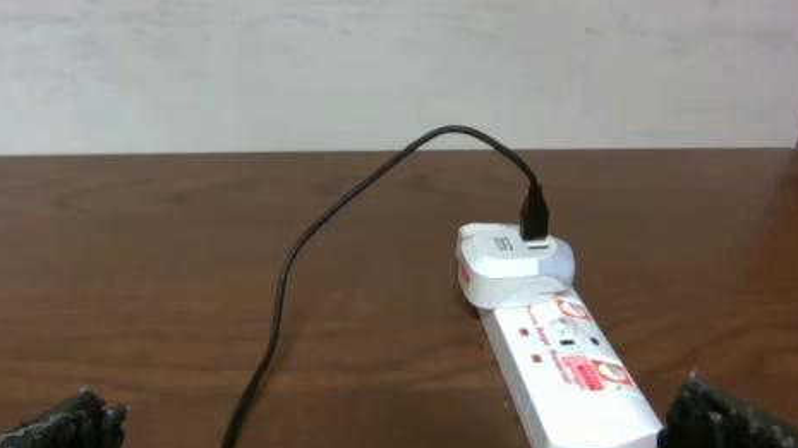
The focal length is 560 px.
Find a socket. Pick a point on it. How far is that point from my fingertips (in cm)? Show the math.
Where the fingertips would meet: pixel (373, 442), depth ≈ 9.5 cm
Socket: pixel (568, 381), depth ≈ 28.8 cm
Forward = object depth − fingertip depth = 28.8 − 9.5 = 19.3 cm
Right of the fingertips ≈ 10.1 cm
Down from the fingertips ≈ 4.0 cm
Straight-line distance = √(forward² + right² + down²) = √(19.3² + 10.1² + 4.0²) = 22.1 cm
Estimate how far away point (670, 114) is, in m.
0.64
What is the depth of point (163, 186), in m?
0.54
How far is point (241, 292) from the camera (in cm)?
39.7
